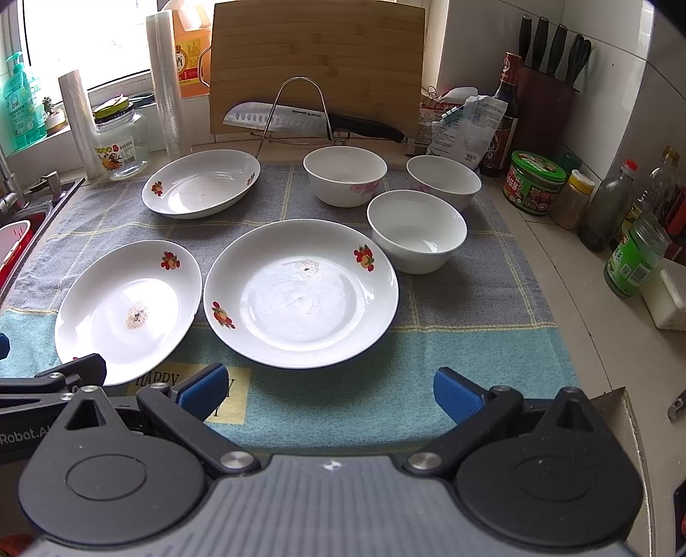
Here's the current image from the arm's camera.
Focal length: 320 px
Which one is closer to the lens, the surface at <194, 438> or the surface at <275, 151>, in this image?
surface at <194, 438>

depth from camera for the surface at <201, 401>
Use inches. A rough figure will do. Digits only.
4

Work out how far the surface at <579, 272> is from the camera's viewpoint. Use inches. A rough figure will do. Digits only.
15

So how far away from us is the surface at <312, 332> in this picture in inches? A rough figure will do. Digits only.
11

